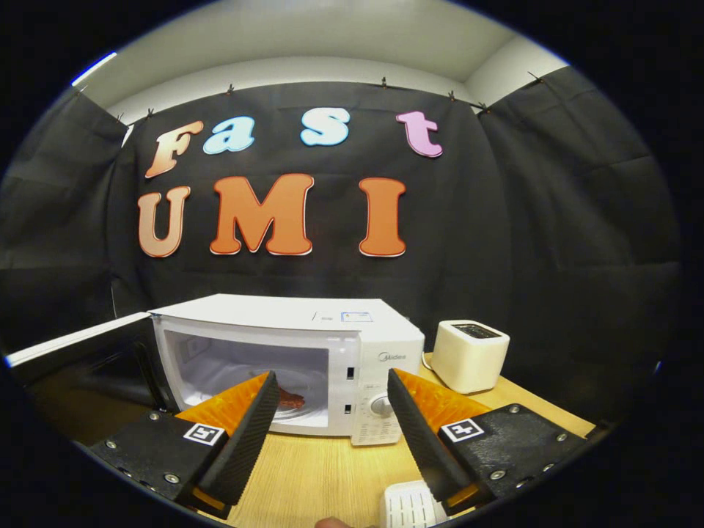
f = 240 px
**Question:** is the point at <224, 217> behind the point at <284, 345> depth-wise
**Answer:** Yes.

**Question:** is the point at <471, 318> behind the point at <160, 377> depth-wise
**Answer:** Yes.

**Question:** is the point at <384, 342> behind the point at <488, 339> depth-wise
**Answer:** No.

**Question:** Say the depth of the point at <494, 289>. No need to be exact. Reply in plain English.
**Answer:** In this image, the depth of the point at <494, 289> is roughly 794 mm.

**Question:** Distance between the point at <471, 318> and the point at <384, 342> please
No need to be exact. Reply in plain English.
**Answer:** A string stretched from the point at <471, 318> to the point at <384, 342> would measure 683 mm.

